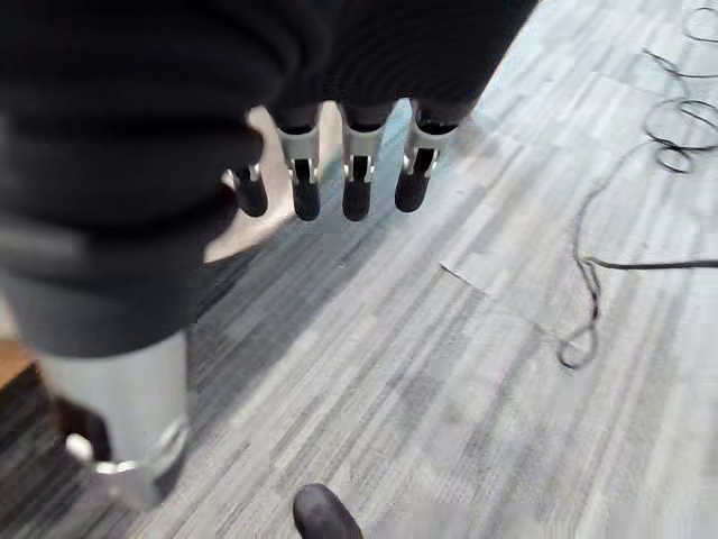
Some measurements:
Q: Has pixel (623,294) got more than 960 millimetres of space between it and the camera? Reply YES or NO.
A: NO.
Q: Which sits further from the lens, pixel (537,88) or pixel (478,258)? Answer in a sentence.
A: Seen from the camera, of pixel (478,258) and pixel (537,88) the further one is pixel (537,88).
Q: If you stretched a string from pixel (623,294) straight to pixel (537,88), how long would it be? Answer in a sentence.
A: Pixel (623,294) and pixel (537,88) sit about 677 millimetres from each other.
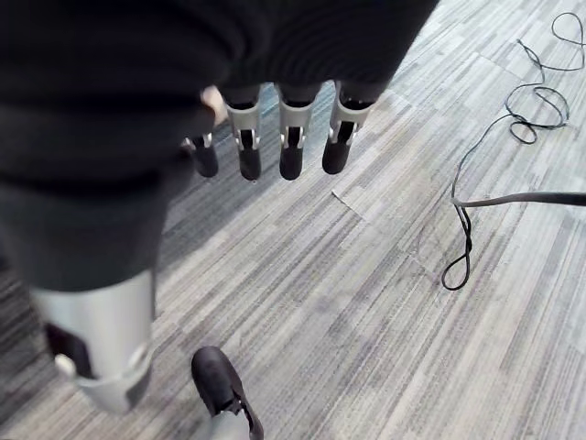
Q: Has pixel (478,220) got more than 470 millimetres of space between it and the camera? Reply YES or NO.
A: YES.
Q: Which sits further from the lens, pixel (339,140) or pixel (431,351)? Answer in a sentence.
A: Seen from the camera, of pixel (431,351) and pixel (339,140) the further one is pixel (431,351).
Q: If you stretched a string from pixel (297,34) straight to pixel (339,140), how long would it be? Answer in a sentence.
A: Pixel (297,34) and pixel (339,140) sit about 86 millimetres from each other.
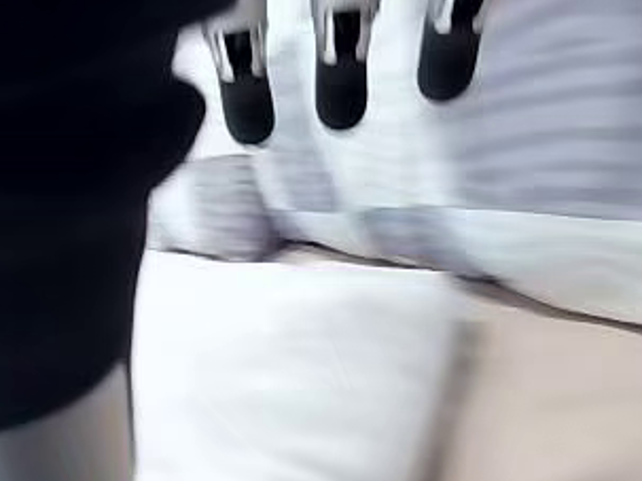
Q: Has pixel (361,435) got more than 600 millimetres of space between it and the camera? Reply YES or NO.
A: NO.
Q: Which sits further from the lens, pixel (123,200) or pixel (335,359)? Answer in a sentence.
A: Seen from the camera, of pixel (335,359) and pixel (123,200) the further one is pixel (335,359).
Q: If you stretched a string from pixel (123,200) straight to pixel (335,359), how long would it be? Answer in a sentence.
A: Pixel (123,200) and pixel (335,359) sit about 351 millimetres from each other.
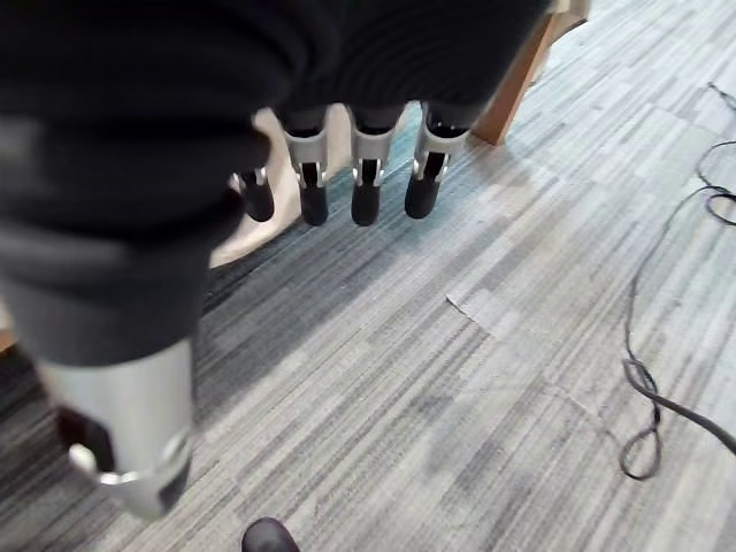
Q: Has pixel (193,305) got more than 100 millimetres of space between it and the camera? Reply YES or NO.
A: NO.
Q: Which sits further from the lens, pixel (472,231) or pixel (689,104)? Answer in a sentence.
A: Seen from the camera, of pixel (689,104) and pixel (472,231) the further one is pixel (689,104).
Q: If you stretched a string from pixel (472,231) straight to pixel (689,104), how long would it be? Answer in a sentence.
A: Pixel (472,231) and pixel (689,104) sit about 857 millimetres from each other.
